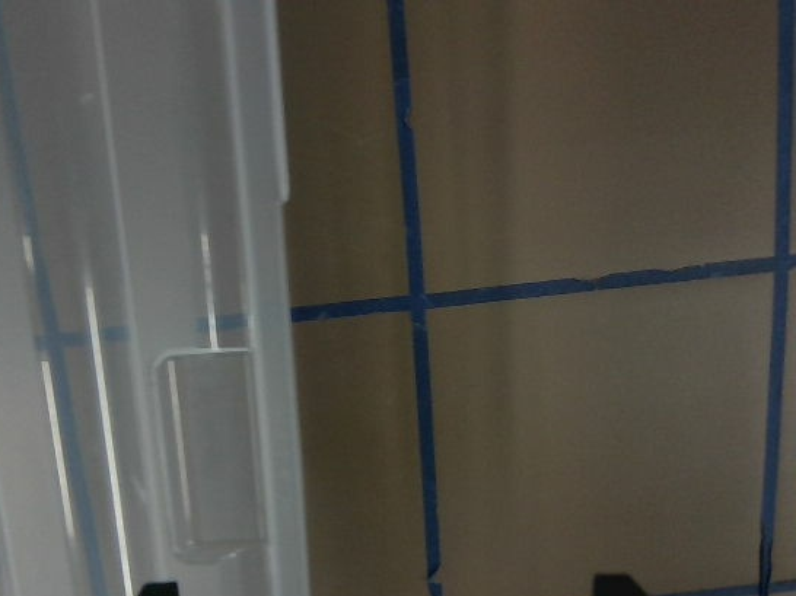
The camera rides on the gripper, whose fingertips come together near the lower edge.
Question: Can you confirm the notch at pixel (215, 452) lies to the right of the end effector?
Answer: No

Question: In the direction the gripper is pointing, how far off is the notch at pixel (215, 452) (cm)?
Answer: 29.5cm

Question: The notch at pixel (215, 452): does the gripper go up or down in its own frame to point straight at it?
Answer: Down

